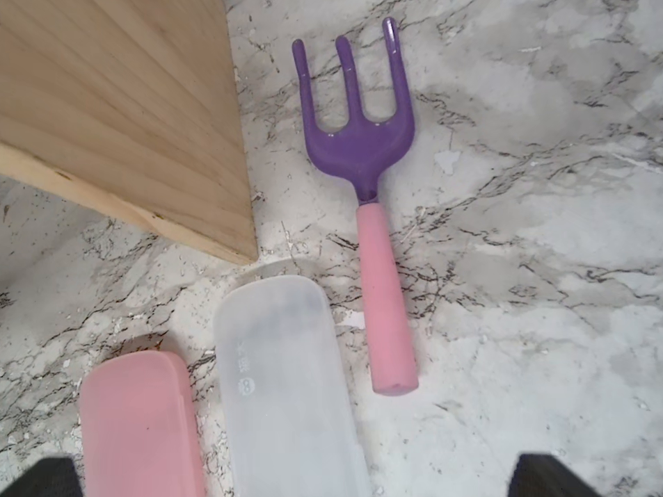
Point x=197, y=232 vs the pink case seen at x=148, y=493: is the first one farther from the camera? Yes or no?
no
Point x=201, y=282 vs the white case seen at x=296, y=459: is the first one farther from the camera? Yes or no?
yes
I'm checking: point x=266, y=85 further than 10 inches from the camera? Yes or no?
yes
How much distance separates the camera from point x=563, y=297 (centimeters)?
approx. 27.3 centimeters
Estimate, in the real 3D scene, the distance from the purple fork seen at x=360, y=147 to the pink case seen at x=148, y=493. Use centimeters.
approx. 24.1 centimeters
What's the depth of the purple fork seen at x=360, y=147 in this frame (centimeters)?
approx. 30.1 centimeters
